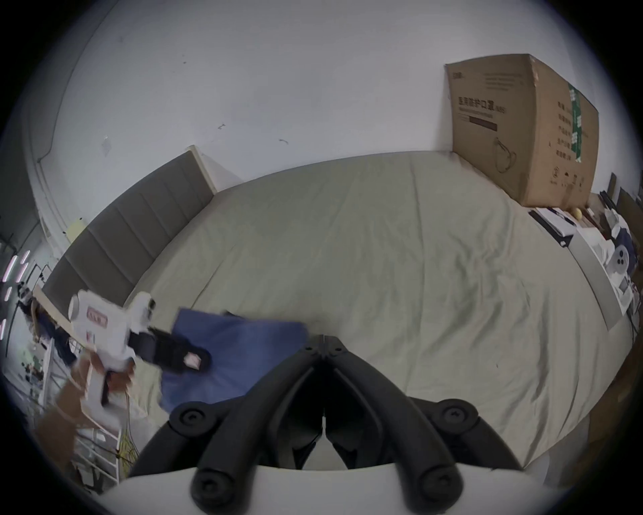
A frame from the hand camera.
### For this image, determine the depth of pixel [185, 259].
approx. 0.568 metres

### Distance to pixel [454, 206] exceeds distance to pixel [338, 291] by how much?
approx. 0.093 metres

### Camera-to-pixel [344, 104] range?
approx. 0.738 metres

